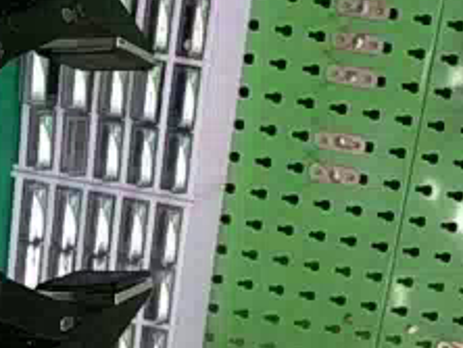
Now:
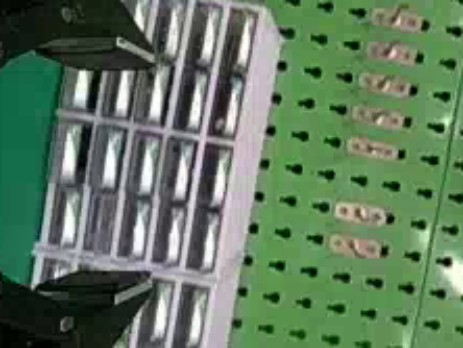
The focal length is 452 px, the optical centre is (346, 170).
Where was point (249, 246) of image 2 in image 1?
[230, 175]
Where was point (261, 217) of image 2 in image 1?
[242, 146]
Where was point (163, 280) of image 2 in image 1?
[137, 199]
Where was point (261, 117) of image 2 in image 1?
[237, 43]
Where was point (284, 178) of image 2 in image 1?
[264, 106]
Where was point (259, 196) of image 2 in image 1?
[239, 124]
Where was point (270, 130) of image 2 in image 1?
[247, 57]
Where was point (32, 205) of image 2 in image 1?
[6, 126]
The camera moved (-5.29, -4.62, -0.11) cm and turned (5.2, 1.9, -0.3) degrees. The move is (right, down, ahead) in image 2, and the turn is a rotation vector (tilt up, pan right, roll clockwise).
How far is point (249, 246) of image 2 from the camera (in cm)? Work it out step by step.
In image 1: (230, 175)
Lens distortion: small
With the camera's turn undone = (230, 175) rotated by (-5.2, -1.9, 0.3) degrees = (213, 216)
Shift in x = 213 − 249 = -36 px
Pixels from centre = 213 − 346 = -133 px
Depth = (focal length × move right − pixels from centre × move ahead) ÷ shift = (452 × (-5.29) − (-133) × (-0.11)) ÷ (-36) = (-2391.08 − 14.63) ÷ (-36) = -2405.71 ÷ (-36) = 66.8 cm
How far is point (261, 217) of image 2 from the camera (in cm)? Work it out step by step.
In image 1: (242, 146)
Lens distortion: small
With the camera's turn undone = (242, 146) rotated by (-5.2, -1.9, 0.3) degrees = (226, 186)
Shift in x = 226 − 261 = -35 px
Pixels from centre = 226 − 346 = -120 px
Depth = (focal length × move right − pixels from centre × move ahead) ÷ shift = (452 × (-5.29) − (-120) × (-0.11)) ÷ (-35) = (-2391.08 − 13.2) ÷ (-35) = -2404.28 ÷ (-35) = 68.7 cm
